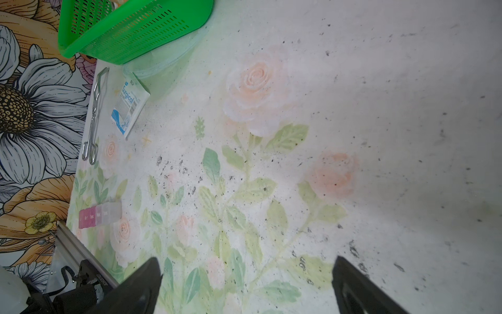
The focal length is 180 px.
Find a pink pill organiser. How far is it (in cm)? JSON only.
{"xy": [99, 215], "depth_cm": 36.4}
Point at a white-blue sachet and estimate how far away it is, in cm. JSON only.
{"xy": [130, 106], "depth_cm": 37.3}
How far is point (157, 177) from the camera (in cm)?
31.9
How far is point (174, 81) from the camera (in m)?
0.319
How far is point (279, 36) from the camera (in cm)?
22.4
